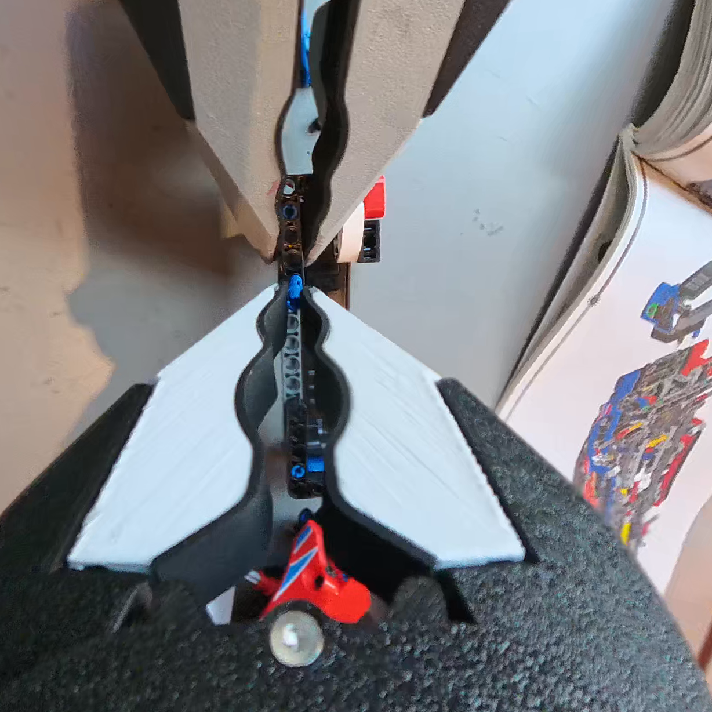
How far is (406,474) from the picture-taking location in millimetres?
78

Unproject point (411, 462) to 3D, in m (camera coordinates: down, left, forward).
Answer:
(0.017, -0.008, 0.081)

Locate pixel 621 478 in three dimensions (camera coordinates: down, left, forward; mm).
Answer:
(71, -154, 304)

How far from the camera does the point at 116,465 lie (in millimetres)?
73

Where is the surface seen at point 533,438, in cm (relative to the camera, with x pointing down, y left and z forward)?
(4.2, -9.1, 26.5)

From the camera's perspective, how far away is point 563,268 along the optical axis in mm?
246

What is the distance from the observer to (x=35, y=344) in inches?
6.02

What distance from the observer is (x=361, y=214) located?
0.166m

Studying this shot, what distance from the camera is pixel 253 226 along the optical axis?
14.3cm

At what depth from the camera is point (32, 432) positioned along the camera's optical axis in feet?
0.524

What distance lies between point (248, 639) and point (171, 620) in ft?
0.035

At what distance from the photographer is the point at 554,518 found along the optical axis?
75 mm

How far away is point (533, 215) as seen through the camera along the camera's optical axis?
0.756ft
